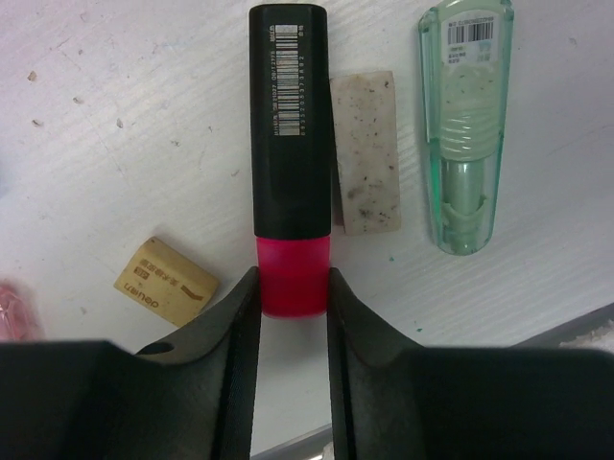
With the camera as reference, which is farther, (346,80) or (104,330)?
(104,330)

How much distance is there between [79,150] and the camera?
13.5 centimetres

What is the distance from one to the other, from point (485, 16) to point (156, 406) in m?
0.129

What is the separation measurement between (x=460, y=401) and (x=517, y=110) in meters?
0.128

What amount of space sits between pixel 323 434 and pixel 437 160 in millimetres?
137

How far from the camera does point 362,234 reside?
0.136 metres

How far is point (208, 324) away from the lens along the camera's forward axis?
90mm

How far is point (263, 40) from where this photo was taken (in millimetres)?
112

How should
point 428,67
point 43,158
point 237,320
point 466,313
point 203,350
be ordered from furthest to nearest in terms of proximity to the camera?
point 466,313
point 43,158
point 428,67
point 237,320
point 203,350

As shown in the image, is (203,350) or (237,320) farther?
(237,320)

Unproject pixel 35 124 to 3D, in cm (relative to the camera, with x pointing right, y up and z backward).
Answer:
(-9.9, 3.9, -13.2)

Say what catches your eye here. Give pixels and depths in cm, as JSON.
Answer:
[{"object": "speckled grey eraser", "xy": [365, 154], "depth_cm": 12.6}, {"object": "tan eraser", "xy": [165, 278], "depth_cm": 13.9}, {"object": "green capsule", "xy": [465, 126], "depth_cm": 12.1}, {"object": "black highlighter", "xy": [289, 126], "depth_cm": 11.8}]

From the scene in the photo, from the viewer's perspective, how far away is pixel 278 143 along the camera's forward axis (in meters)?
0.119

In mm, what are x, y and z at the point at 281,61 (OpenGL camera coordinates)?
(-10, 52, -113)

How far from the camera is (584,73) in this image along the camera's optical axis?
0.126 meters

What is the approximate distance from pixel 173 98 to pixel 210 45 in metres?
0.022

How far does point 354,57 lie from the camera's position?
0.124m

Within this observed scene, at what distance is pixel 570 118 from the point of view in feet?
0.428
